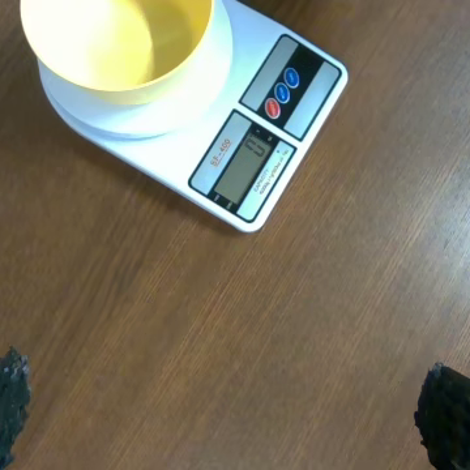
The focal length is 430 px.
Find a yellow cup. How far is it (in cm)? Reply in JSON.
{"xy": [118, 46], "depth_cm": 30.1}
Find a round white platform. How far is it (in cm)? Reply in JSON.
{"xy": [141, 122], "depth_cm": 29.8}
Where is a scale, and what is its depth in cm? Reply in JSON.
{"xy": [217, 139], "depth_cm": 31.0}
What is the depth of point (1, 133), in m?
0.334
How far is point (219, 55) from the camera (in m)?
0.306
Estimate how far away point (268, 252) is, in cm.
31.9
